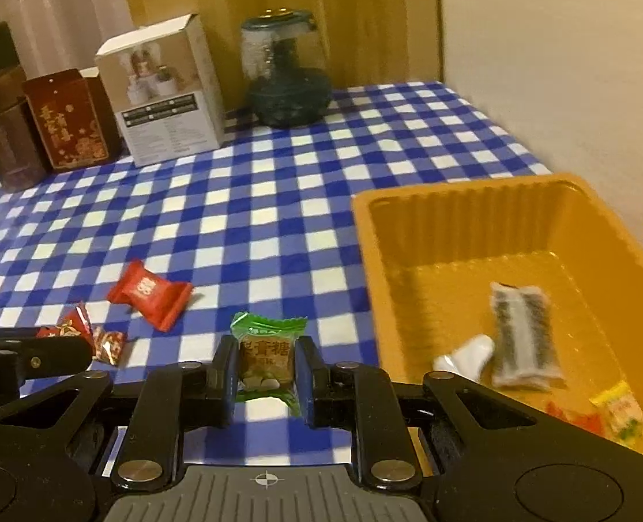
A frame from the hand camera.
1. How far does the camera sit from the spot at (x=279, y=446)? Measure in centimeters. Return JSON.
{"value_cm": 25.3}
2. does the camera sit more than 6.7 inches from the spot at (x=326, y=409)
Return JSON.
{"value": false}
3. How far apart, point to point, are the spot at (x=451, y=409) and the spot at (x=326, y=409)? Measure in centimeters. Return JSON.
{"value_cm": 2.9}
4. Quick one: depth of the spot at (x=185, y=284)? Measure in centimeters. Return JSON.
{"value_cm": 35.6}
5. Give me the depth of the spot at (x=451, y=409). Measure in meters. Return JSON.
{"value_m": 0.078}
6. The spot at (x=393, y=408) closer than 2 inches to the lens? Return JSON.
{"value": false}
